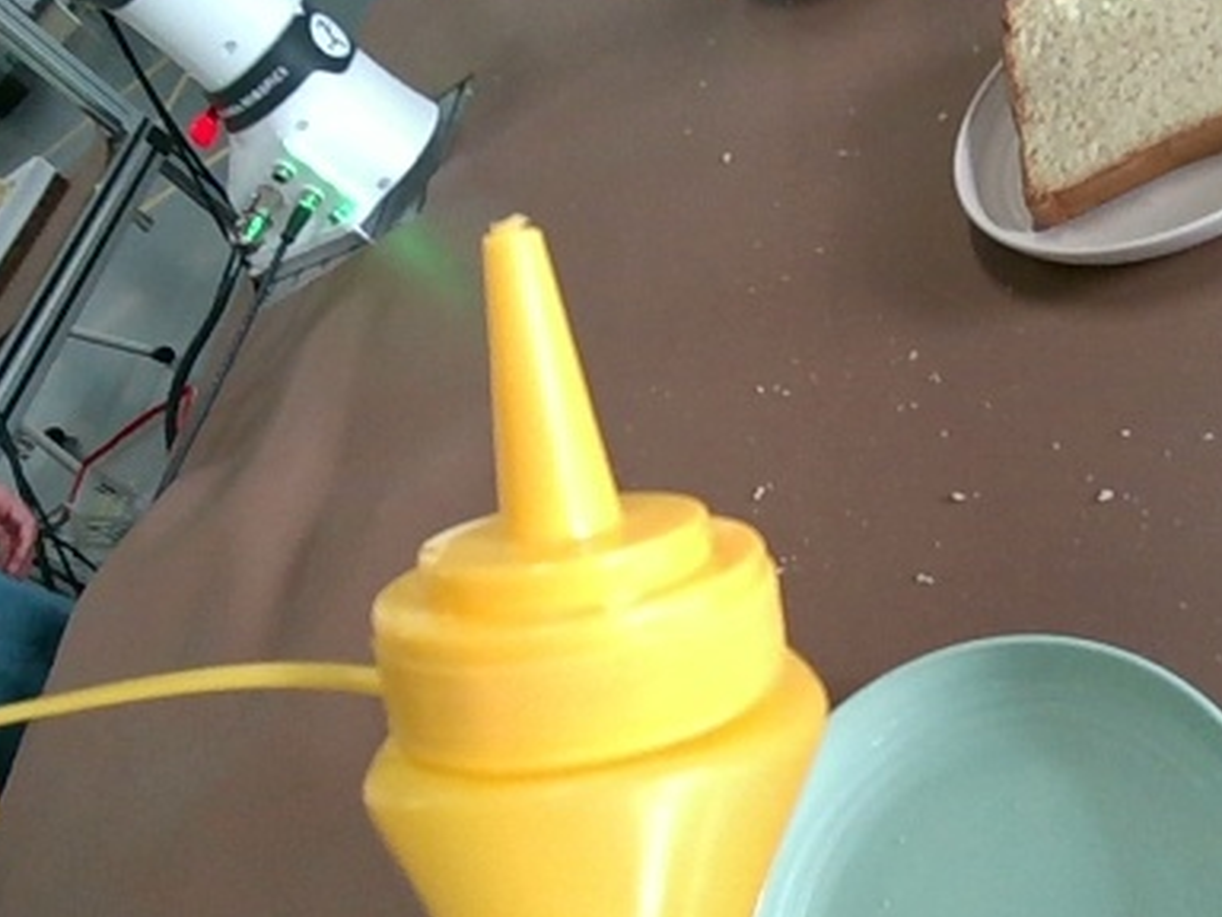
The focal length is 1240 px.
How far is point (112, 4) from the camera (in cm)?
91.3
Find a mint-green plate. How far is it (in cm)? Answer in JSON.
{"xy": [1039, 861], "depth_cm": 39.5}
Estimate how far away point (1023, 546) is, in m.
0.474
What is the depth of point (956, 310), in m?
0.570
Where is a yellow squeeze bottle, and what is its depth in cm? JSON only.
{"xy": [606, 717], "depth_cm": 10.5}
